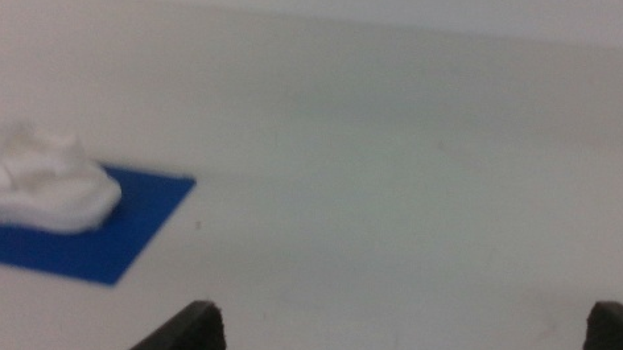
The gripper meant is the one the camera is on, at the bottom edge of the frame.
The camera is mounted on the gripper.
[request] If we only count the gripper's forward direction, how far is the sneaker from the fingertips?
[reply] 220 mm
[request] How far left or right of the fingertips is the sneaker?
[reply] left: 204 mm
